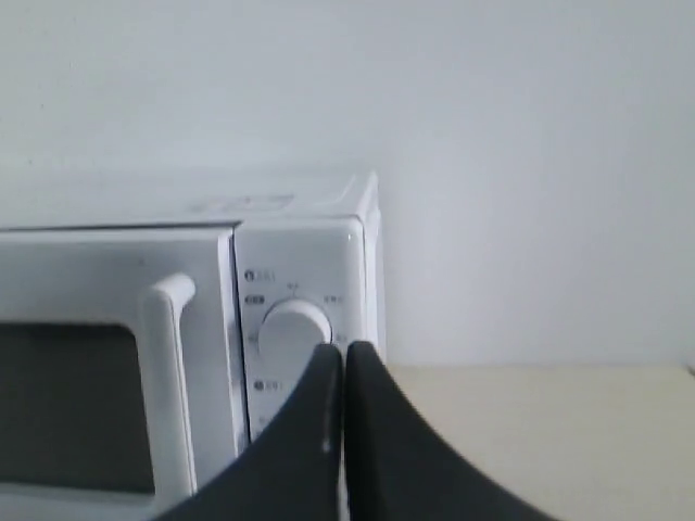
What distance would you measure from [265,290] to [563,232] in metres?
0.417

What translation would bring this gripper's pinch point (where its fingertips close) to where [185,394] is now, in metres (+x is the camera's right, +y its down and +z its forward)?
(-0.094, 0.061, 0.198)

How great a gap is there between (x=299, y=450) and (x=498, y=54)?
22.66 inches

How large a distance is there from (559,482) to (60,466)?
1.333 feet

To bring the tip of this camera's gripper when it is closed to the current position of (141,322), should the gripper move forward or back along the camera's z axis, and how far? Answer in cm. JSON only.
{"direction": "forward", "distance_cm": 17.8}

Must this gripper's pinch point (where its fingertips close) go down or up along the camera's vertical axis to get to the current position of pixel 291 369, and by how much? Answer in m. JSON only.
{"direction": "down", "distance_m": 0.051}

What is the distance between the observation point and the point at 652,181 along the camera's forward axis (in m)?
0.596

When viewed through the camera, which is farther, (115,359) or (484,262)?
(484,262)

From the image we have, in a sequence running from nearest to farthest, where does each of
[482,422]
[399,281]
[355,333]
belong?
[355,333], [482,422], [399,281]

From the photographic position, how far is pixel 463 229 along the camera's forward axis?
2.081 ft

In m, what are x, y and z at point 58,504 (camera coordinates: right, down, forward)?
(-0.209, 0.194, 0.392)

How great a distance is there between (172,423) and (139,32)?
1.553 ft

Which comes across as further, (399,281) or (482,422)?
(399,281)

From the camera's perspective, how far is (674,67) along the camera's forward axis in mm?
561

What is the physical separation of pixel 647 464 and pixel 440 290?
0.886 feet

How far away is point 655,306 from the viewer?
0.635 meters

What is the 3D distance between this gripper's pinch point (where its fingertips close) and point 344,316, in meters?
0.218

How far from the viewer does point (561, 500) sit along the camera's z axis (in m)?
0.452

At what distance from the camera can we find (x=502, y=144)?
1.976 feet

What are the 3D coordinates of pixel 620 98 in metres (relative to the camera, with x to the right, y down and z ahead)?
(0.293, -0.149, 0.575)

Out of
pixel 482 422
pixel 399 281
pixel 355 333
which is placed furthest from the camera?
pixel 399 281

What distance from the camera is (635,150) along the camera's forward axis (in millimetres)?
589

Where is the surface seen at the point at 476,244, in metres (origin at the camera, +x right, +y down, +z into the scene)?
(0.156, 0.008, 0.637)

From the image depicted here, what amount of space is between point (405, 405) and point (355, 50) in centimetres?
55.3

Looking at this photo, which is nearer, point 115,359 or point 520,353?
point 115,359

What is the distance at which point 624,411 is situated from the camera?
0.575 metres

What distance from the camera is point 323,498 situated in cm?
6.3
